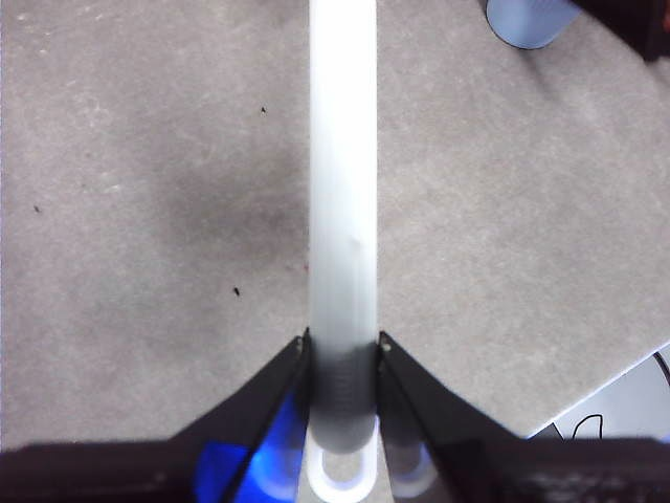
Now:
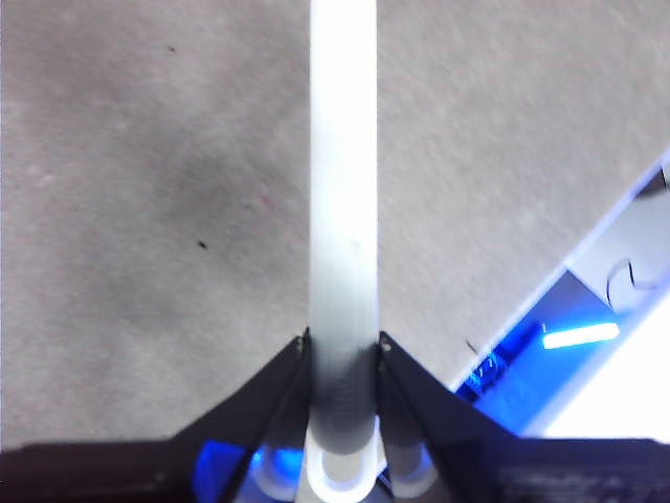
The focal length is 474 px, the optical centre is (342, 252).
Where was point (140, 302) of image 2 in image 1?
[164, 328]
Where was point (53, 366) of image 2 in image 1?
[62, 366]
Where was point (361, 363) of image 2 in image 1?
moved
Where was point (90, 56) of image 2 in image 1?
[189, 95]
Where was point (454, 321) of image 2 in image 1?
hidden
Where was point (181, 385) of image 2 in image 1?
[176, 420]
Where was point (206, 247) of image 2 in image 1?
[240, 295]
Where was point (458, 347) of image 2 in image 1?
hidden
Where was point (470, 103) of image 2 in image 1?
[510, 234]
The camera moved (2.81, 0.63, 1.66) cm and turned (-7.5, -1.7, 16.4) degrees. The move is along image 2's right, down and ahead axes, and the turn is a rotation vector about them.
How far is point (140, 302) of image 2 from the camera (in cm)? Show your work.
Same point in image 1: (164, 328)
Lens distortion: small
With the camera's turn undone = (164, 328) rotated by (7.5, 1.7, -16.4) degrees = (202, 309)
Shift in x = 202 - 140 = 62 px
Pixels from centre = 202 - 342 = -140 px
Depth = (focal length * move right - pixels from centre * move ahead) / shift = (474 * 2.81 - (-140) * 1.66) / 62 = (1331.94 - (-232.4)) / 62 = 1564.34 / 62 = 25.2 cm
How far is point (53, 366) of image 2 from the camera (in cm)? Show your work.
Same point in image 1: (62, 366)
Lens distortion: small
With the camera's turn undone = (62, 366) rotated by (7.5, 1.7, -16.4) degrees = (122, 370)
Shift in x = 122 - 53 = 69 px
Pixels from centre = 122 - 342 = -220 px
Depth = (focal length * move right - pixels from centre * move ahead) / shift = (474 * 2.81 - (-220) * 1.66) / 69 = (1331.94 - (-365.2)) / 69 = 1697.14 / 69 = 24.6 cm
